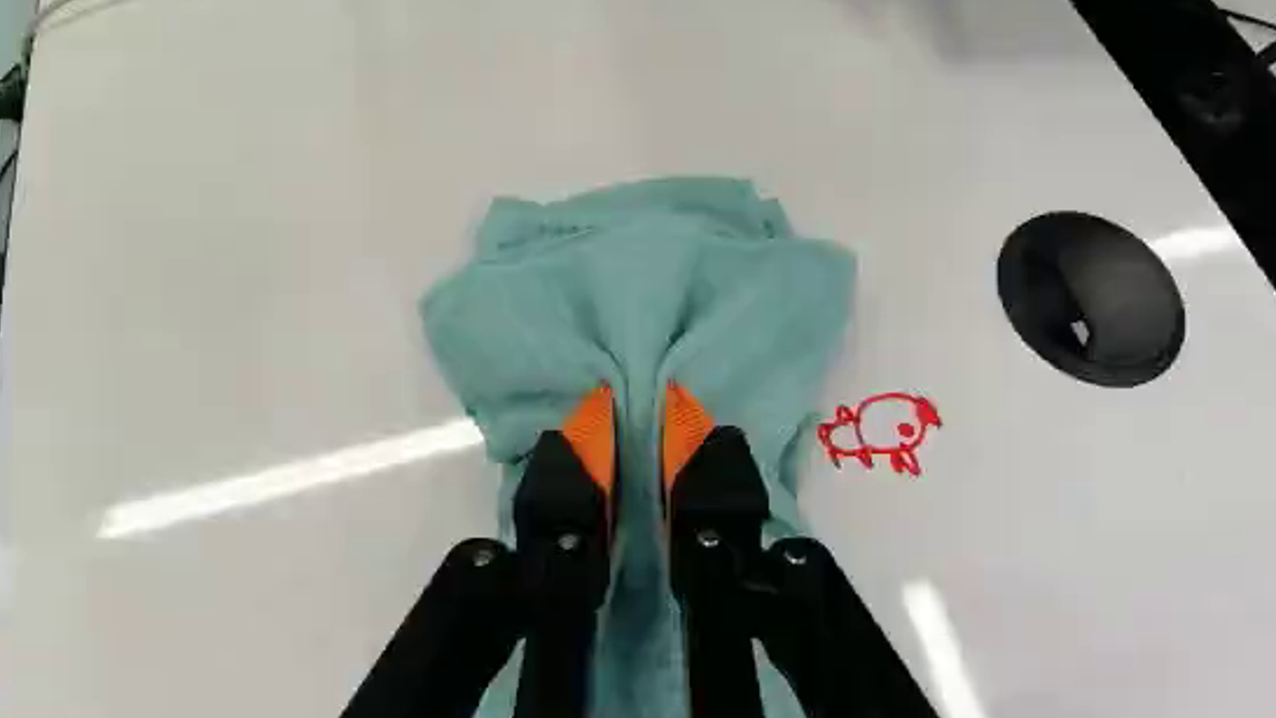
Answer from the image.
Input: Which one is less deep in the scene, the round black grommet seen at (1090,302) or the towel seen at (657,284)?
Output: The towel.
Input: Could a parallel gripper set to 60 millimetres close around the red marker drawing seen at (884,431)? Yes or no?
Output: Yes.
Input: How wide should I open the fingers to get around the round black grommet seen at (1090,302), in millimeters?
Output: 91 millimetres.
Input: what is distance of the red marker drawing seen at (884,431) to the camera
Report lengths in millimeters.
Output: 241 millimetres.
